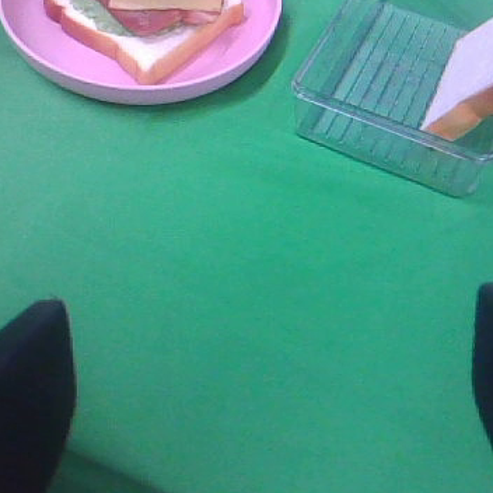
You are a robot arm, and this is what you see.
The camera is 13.8 inches above the table.
